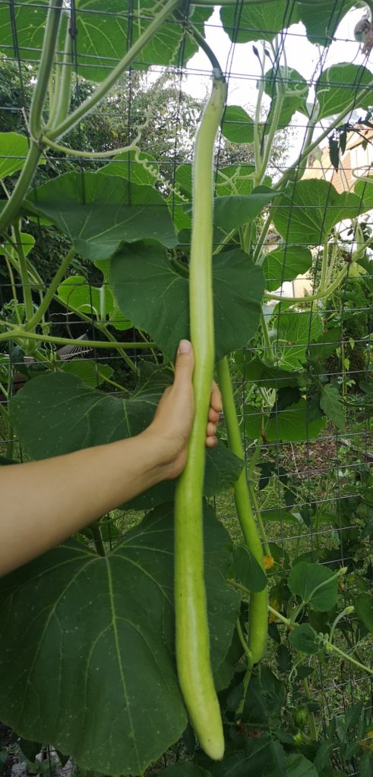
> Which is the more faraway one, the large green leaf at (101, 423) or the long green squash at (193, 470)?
The large green leaf, I'd say.
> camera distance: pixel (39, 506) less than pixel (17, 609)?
yes
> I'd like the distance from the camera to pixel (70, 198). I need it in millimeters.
It's 888mm away.
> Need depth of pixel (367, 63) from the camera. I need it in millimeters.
I'd estimate 975mm.
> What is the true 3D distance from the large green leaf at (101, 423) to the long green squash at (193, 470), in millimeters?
Roughly 204mm.
